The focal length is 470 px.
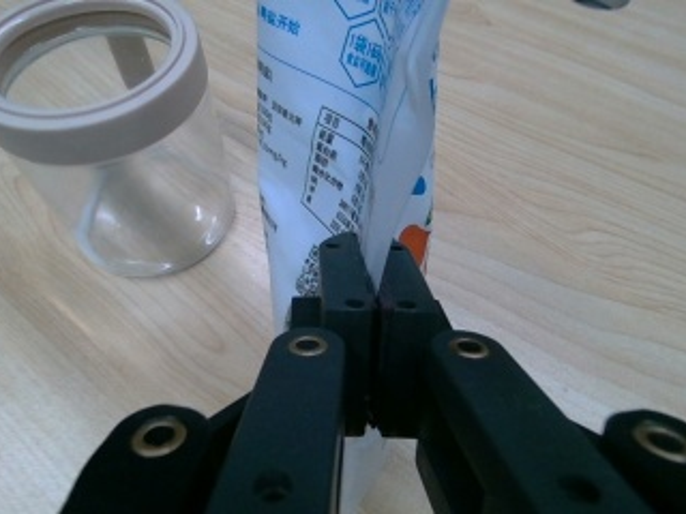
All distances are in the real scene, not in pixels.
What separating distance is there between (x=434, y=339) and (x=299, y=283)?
0.280ft

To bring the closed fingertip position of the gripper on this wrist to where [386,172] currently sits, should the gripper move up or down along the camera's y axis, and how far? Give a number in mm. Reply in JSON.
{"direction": "up", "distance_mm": 24}

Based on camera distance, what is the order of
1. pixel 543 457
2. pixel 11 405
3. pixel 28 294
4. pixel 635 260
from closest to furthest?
pixel 543 457 → pixel 11 405 → pixel 28 294 → pixel 635 260

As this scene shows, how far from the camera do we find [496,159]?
26.0cm

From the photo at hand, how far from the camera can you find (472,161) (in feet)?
0.849

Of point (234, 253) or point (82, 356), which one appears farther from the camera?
point (234, 253)

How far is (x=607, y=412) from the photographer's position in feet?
0.619

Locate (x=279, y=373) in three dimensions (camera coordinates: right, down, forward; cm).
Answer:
(-0.9, 1.7, 6.6)

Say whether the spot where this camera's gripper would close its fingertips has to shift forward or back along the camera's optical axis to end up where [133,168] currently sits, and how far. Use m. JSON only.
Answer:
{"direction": "forward", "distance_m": 0.042}

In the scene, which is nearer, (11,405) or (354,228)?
(354,228)

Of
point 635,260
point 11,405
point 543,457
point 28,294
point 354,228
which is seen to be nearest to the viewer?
point 543,457

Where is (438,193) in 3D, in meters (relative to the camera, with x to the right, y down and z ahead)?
(0.049, -0.033, 0.245)

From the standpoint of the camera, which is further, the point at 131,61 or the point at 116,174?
the point at 131,61

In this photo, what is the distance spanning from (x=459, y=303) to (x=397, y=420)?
0.135 meters

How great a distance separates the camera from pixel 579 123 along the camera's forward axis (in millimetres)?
279

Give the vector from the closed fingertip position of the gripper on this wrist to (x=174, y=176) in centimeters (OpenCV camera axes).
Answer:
(-6.6, -3.6, 5.8)

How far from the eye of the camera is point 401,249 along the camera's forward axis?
0.365ft

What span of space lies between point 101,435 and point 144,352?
0.035 metres

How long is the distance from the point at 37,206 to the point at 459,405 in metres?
0.243

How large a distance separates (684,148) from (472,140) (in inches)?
4.72

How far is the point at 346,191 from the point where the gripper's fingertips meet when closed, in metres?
0.034

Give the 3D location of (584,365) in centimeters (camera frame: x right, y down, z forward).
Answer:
(10.0, 4.5, 19.9)

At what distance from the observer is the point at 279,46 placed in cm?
12.1

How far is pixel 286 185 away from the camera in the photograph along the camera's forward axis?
0.147m

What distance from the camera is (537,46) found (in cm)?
31.9

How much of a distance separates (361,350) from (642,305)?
18.8 cm

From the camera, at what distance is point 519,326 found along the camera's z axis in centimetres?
20.7
